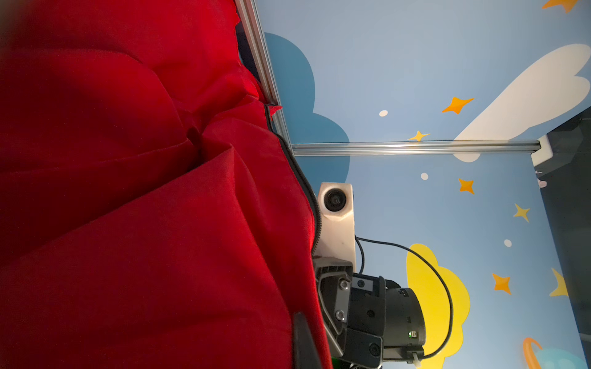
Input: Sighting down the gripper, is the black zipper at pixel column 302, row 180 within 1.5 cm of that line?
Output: no
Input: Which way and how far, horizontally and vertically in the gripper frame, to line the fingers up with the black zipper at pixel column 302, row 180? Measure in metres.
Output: right: 0.011 m, then up: 0.032 m
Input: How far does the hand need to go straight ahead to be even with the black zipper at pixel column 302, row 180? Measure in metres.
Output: 0.088 m
